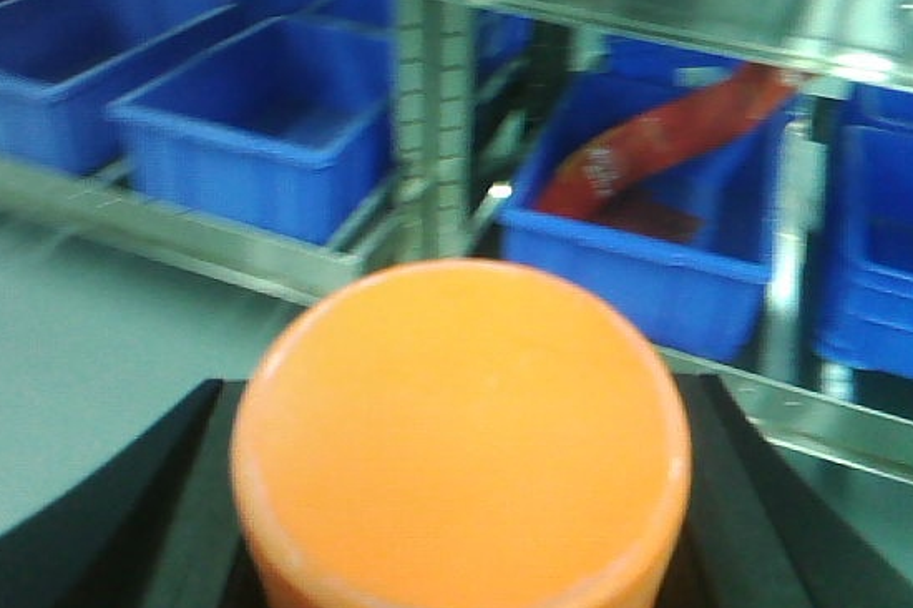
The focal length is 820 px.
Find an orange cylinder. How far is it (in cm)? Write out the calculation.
Position in the image: (458, 434)
Edge pixels: (231, 445), (689, 445)
Apparent size = 689 − 231 = 458 px
Actual size ≈ 4.7 cm
Distance from the camera = focal length × actual size ÷ apparent size = 820 × 4.7 ÷ 458 = 8.4 cm
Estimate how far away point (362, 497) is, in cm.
7.9
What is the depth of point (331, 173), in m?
0.96
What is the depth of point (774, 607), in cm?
7.2
